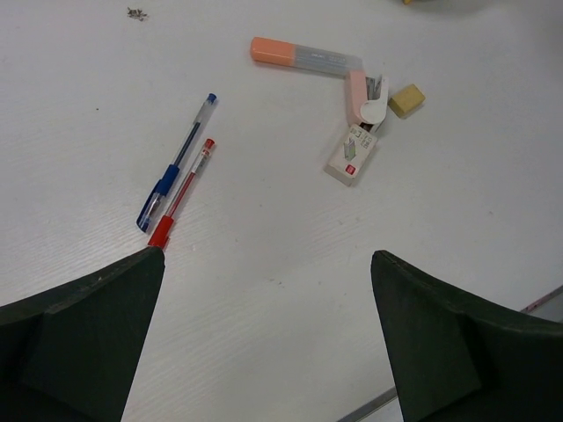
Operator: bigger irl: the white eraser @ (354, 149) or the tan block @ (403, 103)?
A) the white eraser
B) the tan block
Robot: A) the white eraser
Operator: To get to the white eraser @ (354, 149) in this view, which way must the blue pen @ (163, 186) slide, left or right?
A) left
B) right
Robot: B) right
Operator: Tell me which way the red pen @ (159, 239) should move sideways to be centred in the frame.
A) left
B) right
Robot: B) right
